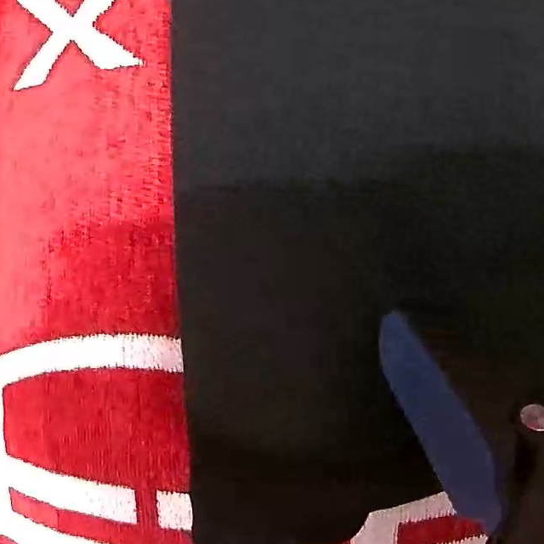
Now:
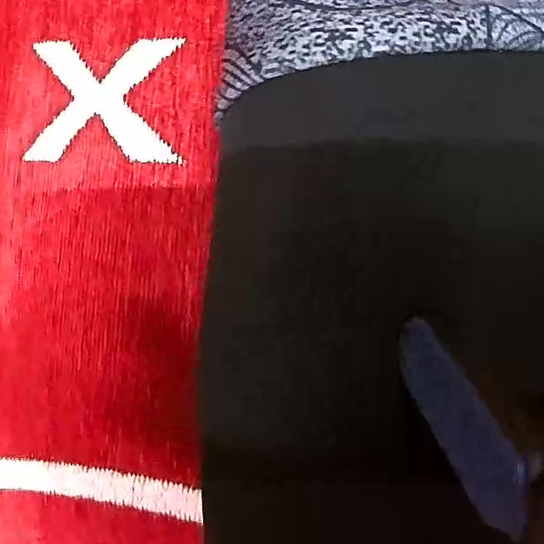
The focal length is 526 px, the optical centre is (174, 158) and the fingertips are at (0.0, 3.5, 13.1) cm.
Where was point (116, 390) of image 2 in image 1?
[102, 263]
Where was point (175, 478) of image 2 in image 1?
[159, 330]
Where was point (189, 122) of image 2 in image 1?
[146, 32]
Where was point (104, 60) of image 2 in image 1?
out of view
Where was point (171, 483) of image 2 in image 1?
[156, 335]
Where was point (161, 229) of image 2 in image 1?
[129, 115]
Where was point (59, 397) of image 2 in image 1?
[53, 277]
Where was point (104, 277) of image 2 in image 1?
[85, 161]
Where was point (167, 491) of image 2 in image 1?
[153, 344]
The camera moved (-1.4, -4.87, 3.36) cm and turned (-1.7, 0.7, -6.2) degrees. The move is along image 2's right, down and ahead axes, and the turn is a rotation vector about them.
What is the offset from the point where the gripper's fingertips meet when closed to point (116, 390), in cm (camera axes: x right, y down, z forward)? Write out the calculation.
Same point in image 1: (102, 263)
Lens distortion: too large to triangulate
Depth ≈ 16.5 cm
Right of the camera ≈ -2.0 cm
Down from the camera ≈ 7.9 cm
From the fingertips = (right, down, depth) − fingertips = (-2.0, 7.9, 16.5) − (0.0, 3.5, 13.1) = (-2.0, 4.4, 3.4) cm
Between the fingers? no
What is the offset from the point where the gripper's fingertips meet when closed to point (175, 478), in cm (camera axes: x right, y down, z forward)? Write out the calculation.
Same point in image 1: (159, 330)
Lens distortion: too large to triangulate
Depth ≈ 14.8 cm
Right of the camera ≈ 0.0 cm
Down from the camera ≈ 10.4 cm
From the fingertips = (right, down, depth) − fingertips = (0.0, 10.4, 14.8) − (0.0, 3.5, 13.1) = (0.0, 6.9, 1.7) cm
Between the fingers? no
